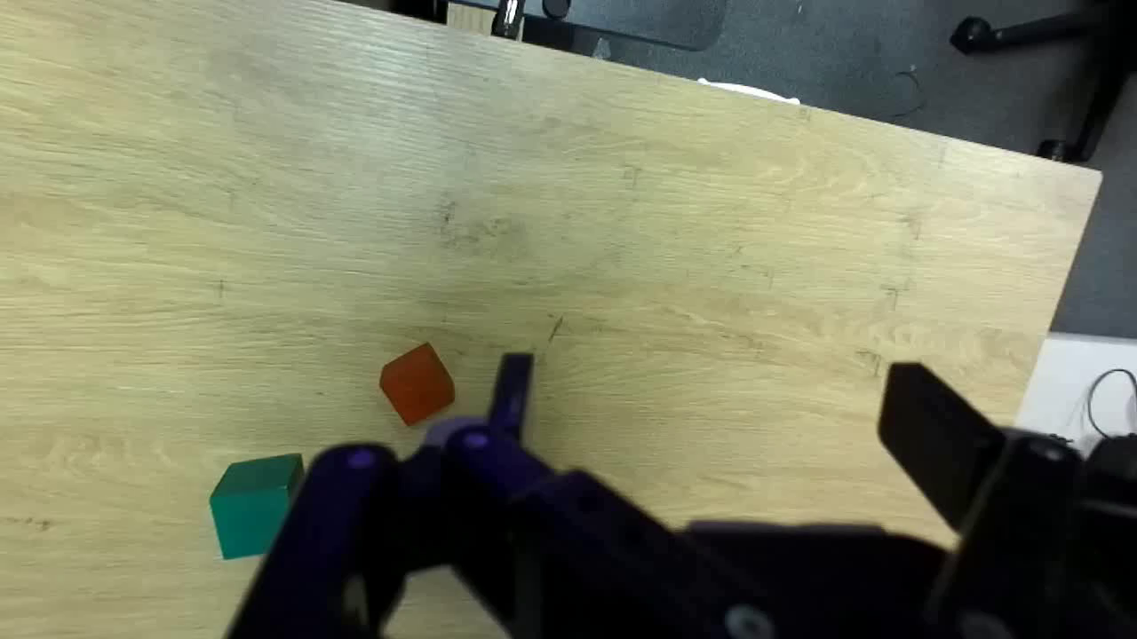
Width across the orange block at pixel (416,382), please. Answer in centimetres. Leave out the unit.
4.7
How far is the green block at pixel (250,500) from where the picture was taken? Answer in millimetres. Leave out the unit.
455
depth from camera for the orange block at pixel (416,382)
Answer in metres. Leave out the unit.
0.497
